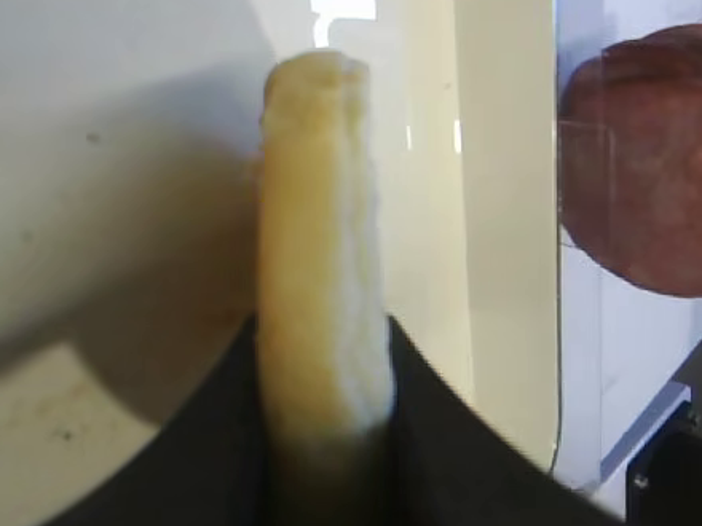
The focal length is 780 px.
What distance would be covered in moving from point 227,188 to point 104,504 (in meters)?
0.09

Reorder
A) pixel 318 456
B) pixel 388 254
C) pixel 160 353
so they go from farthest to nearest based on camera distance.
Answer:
pixel 388 254 > pixel 160 353 > pixel 318 456

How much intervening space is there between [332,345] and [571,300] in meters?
0.15

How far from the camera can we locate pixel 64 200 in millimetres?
127

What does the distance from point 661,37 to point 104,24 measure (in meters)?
0.17

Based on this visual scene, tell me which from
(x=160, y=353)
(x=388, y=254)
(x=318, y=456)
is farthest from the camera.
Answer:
(x=388, y=254)

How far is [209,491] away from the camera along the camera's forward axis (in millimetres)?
72

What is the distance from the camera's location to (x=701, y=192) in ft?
0.67

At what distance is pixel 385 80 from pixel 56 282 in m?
0.09

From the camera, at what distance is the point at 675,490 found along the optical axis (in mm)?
445

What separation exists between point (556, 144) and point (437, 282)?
0.162 feet

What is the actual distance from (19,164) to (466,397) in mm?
163

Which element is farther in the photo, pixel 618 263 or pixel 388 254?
pixel 618 263

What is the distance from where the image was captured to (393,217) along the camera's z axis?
0.20 meters

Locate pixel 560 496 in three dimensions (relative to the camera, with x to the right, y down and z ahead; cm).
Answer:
(1.8, 2.0, 7.3)

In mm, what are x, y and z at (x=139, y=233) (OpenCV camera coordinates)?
(-38, -5, 140)

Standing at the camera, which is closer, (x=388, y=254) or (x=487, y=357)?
(x=388, y=254)

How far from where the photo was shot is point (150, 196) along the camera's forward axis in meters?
0.14

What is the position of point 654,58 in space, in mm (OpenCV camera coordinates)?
(81, -55, 210)

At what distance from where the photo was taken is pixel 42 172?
0.405 ft

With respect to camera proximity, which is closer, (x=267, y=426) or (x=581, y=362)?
(x=267, y=426)

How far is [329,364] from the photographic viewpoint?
88 mm

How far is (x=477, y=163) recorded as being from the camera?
214 millimetres
